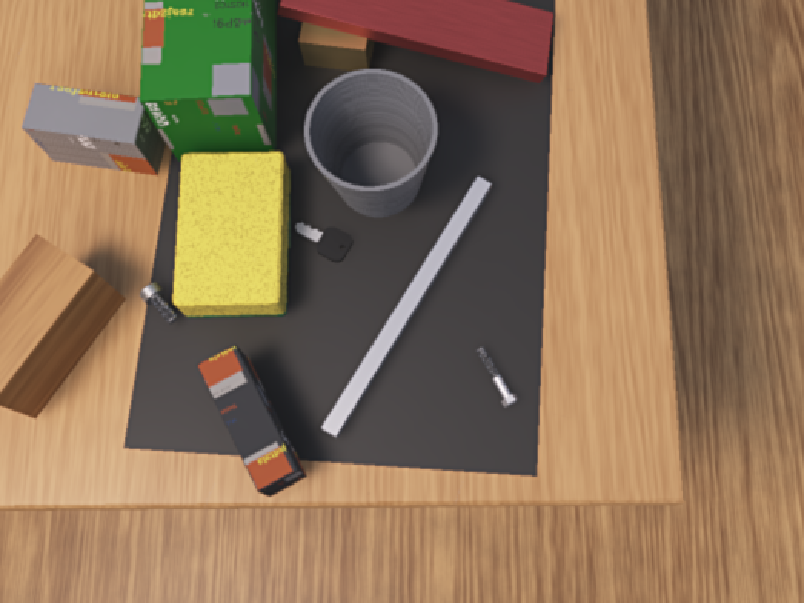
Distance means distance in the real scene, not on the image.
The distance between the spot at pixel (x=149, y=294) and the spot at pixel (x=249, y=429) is 128mm.
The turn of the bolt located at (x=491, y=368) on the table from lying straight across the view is 61°.
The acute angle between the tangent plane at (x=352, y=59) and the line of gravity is 0°.
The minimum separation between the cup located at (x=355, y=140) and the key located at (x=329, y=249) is 17mm.
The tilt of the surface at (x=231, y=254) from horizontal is 0°.
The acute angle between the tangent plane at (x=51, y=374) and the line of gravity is 0°.
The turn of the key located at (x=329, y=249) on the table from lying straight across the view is 28°.
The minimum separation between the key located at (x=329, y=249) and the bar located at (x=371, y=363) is 52mm.
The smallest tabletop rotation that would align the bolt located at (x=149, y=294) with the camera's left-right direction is 50°.
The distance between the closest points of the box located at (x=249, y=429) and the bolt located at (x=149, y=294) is 47mm.
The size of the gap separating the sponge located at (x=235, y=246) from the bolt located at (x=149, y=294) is 5mm.
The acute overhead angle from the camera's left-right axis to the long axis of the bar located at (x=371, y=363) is 59°.
